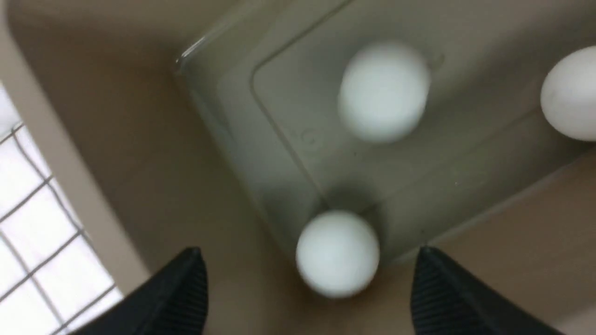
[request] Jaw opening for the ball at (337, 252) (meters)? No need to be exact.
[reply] 0.05 meters
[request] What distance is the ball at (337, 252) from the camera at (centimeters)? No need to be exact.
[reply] 23 centimeters
